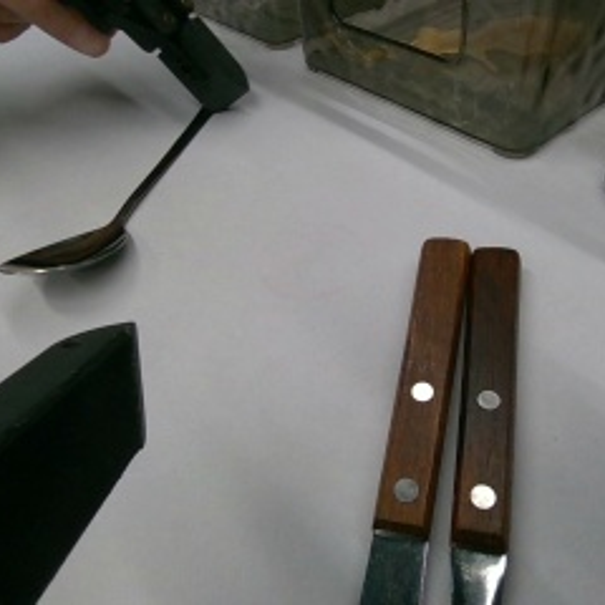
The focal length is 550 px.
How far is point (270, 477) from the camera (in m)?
0.144
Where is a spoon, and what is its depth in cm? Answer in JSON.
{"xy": [81, 250], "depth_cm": 20.4}
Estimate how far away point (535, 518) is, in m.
0.130
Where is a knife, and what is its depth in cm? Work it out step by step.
Position in the image: (419, 482)
Edges: (392, 419), (444, 427)
Apparent size = √((444 − 392)² + (427 − 419)²) = 53 px
Physical size ≈ 1.3 cm
Distance from the camera = focal length × physical size / apparent size = 550 × 1.3 / 53 = 13.5 cm
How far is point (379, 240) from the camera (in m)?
0.202
